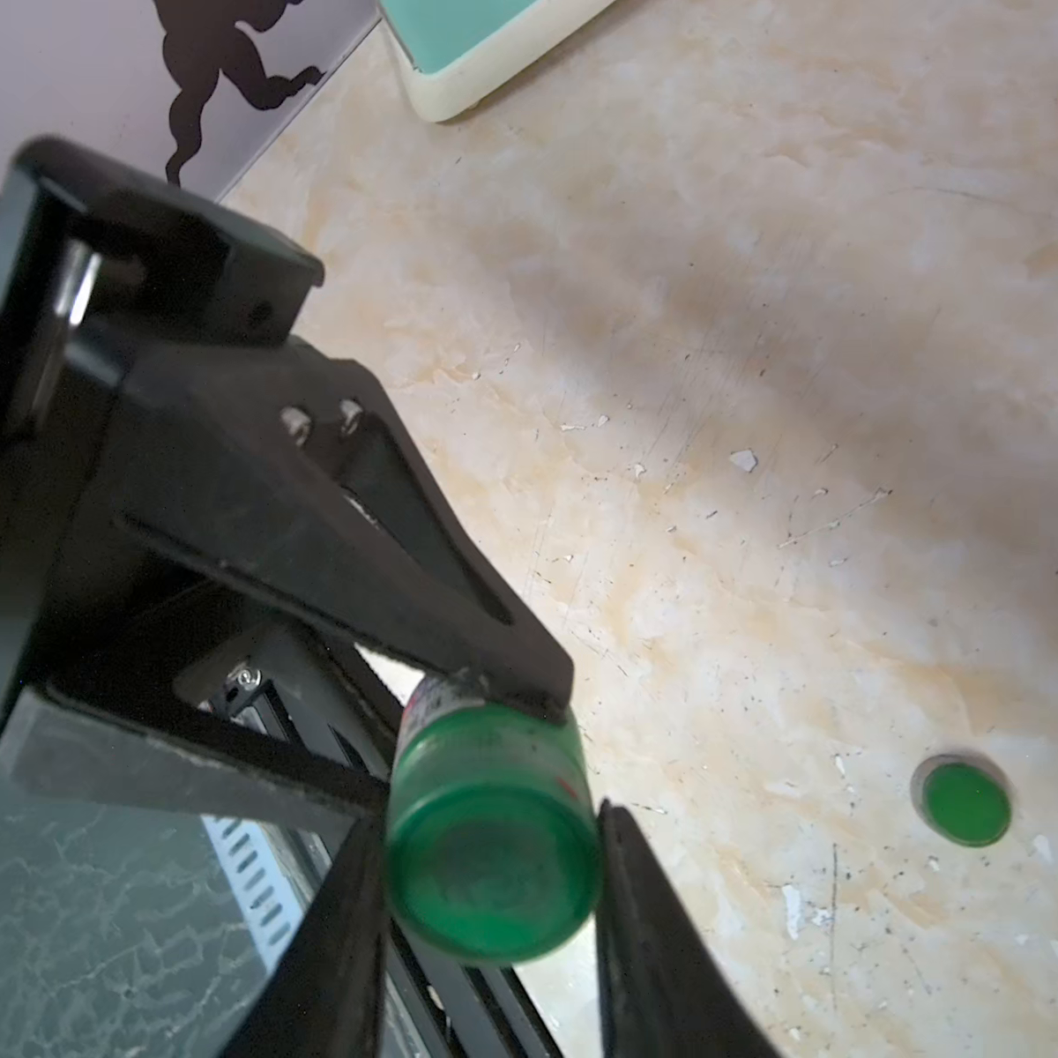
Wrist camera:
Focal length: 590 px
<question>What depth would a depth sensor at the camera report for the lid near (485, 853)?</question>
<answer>3 inches</answer>
